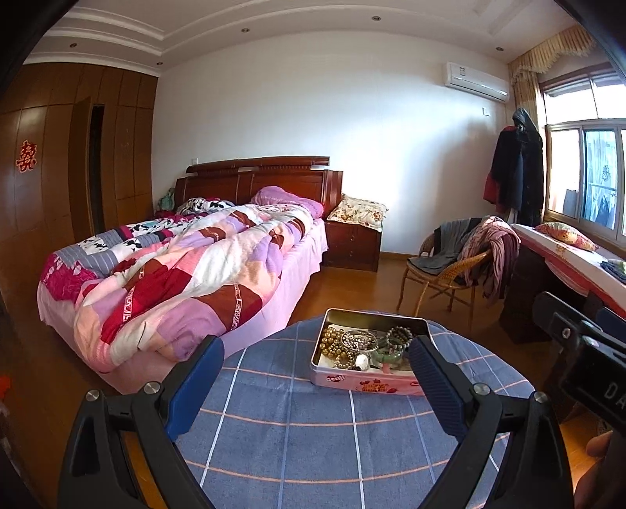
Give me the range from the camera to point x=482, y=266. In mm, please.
I'd say 1044 millimetres.
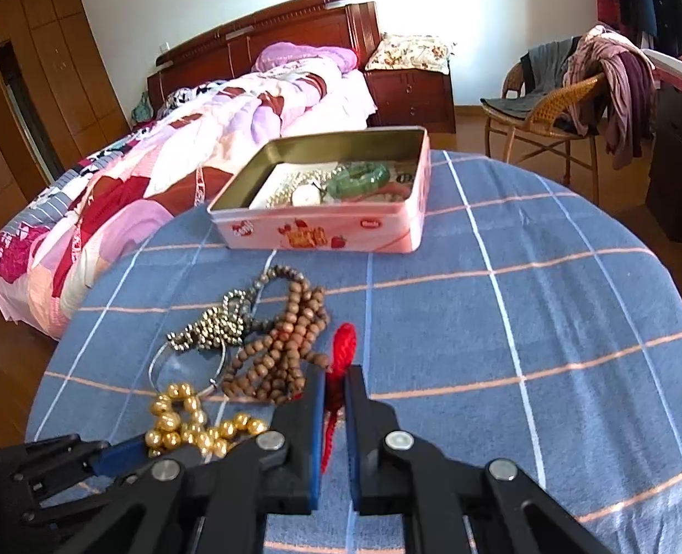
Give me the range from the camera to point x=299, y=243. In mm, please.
I'd say 301 millimetres.
